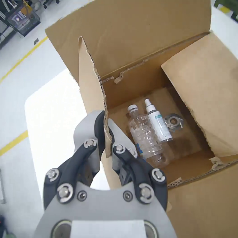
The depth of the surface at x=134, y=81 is twelve inches.
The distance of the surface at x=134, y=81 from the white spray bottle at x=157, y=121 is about five inches.
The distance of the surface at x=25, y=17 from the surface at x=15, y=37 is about twenty-five inches.
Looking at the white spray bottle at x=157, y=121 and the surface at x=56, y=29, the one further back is the white spray bottle at x=157, y=121.
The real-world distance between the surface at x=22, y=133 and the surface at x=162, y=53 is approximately seventy-one inches.
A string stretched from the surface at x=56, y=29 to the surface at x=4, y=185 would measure eighty-two inches.
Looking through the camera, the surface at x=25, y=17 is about sixty-five inches away.
